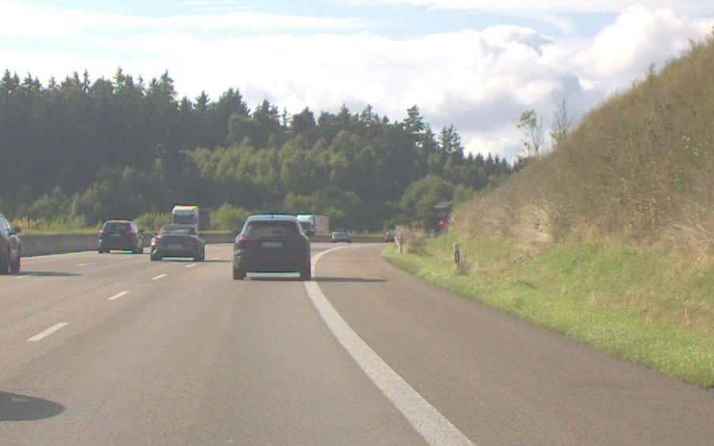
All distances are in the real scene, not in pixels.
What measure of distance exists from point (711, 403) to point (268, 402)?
11.8ft

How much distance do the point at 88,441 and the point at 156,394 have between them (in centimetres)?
475

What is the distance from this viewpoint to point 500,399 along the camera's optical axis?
74.1 ft

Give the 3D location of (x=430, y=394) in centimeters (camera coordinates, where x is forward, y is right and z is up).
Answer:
(2323, 63, -146)

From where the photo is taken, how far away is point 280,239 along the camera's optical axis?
6543 cm

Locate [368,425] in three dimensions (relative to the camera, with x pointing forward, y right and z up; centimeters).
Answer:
(1970, 8, -147)

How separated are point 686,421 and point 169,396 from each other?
15.1ft

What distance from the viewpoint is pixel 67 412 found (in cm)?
2077

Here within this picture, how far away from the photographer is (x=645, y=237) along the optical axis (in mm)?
60390

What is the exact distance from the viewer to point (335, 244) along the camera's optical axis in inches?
2583

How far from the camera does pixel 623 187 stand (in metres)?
74.5

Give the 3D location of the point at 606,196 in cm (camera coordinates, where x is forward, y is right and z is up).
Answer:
(7499, 688, 72)

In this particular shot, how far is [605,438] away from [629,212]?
4602 cm

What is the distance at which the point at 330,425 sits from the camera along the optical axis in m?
19.7

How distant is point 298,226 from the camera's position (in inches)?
2596

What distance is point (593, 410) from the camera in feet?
70.8
